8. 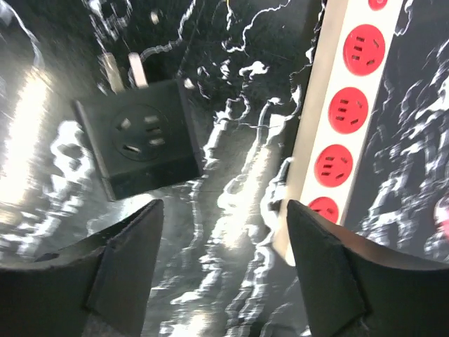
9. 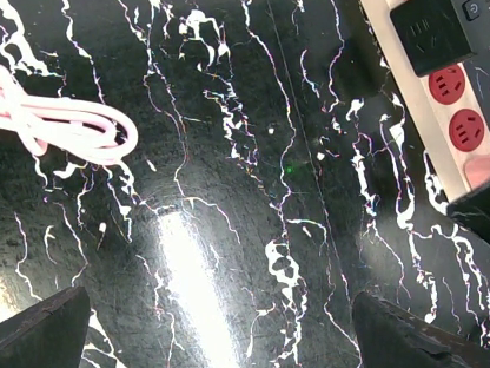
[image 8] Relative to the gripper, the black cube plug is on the left.
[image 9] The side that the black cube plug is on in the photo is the right.
